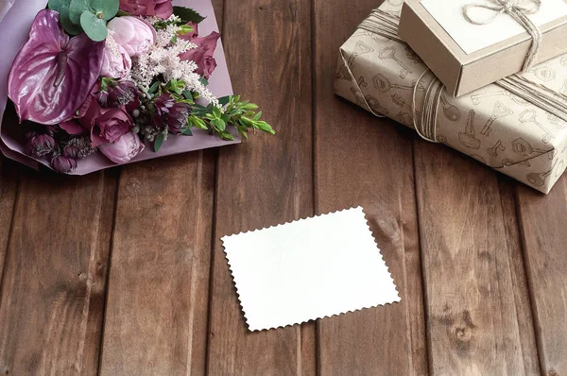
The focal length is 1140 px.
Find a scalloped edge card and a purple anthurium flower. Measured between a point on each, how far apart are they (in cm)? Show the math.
Scalloped edge card: pixel (308, 269), depth ≈ 119.9 cm
Purple anthurium flower: pixel (53, 72), depth ≈ 116.4 cm
Gap across the image ≈ 33.2 cm
Depth gap = 119.9 - 116.4 = 3.5 cm
Straight-line distance = √(gap across the image² + depth gap²) = √(33.2² + 3.5²) = 33.4 cm
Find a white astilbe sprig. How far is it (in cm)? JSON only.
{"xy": [169, 63], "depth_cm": 121.5}
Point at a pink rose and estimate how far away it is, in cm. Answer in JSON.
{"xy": [105, 123], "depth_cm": 118.3}
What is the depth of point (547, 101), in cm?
120.1
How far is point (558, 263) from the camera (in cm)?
119.9
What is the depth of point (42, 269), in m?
1.200
